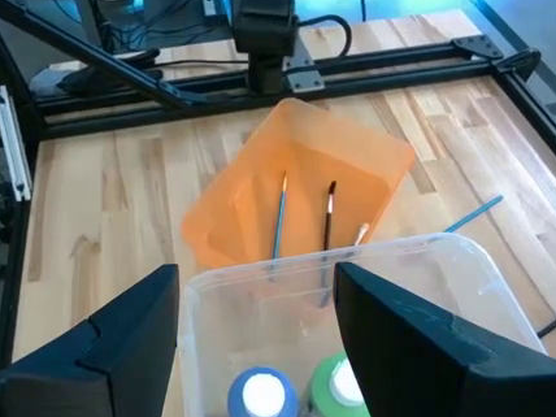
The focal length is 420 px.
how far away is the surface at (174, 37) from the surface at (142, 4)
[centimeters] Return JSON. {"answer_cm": 38.1}
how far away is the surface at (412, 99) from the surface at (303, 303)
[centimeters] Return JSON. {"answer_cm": 42.7}
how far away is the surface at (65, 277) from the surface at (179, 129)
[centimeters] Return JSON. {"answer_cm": 27.5}
